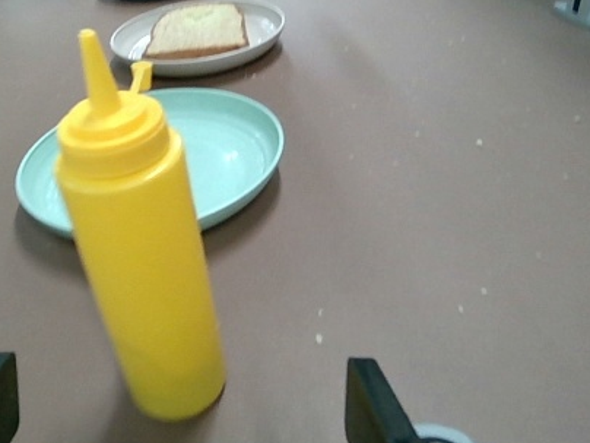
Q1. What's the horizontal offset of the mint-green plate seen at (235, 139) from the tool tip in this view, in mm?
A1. Right: 23 millimetres.

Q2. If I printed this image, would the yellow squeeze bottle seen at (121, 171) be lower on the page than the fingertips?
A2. No.

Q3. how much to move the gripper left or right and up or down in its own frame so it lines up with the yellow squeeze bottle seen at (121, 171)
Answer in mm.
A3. Left: 23 millimetres; up: 54 millimetres.

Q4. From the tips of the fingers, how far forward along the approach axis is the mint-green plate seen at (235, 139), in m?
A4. 0.299 metres.

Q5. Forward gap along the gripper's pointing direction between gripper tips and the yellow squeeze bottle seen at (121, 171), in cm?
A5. 3.0 centimetres.

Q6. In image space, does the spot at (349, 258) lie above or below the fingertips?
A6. Above.

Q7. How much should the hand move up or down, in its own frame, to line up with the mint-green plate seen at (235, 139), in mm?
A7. Up: 44 millimetres.

